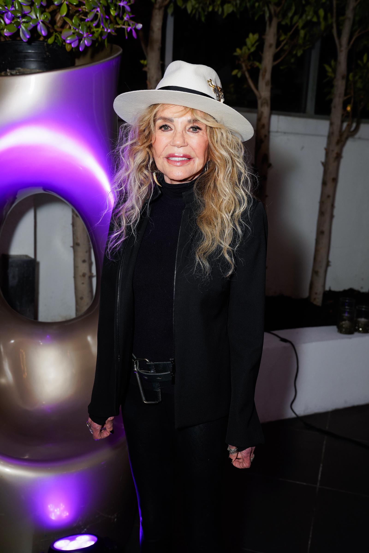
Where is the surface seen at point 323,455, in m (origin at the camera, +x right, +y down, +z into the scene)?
(0.71, 0.92, 2.44)

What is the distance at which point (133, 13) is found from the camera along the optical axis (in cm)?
280

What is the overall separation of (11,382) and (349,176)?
11.6ft

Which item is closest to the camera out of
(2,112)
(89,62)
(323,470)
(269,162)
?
(2,112)

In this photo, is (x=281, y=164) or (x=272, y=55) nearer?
(x=272, y=55)

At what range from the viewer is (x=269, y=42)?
3.04 meters

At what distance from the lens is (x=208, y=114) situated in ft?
4.09

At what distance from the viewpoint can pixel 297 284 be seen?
425cm

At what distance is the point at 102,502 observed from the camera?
1599 mm

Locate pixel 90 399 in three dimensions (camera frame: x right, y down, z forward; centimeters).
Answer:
(-35, 46, 176)

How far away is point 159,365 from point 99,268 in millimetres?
632

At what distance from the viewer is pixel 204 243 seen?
1.17m

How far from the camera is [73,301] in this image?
3293mm

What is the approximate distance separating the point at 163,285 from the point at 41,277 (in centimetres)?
216

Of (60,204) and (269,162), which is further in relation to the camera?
(269,162)

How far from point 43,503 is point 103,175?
110 cm

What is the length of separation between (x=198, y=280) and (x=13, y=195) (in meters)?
0.86

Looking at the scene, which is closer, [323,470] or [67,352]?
[67,352]

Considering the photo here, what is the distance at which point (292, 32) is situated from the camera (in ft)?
11.6

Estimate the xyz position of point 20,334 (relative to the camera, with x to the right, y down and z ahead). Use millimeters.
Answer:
(-618, 218, 1784)

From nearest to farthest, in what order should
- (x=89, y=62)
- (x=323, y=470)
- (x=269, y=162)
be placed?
(x=89, y=62) < (x=323, y=470) < (x=269, y=162)

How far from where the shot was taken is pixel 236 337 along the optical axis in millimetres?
1200

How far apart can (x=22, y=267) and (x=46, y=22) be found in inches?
53.8
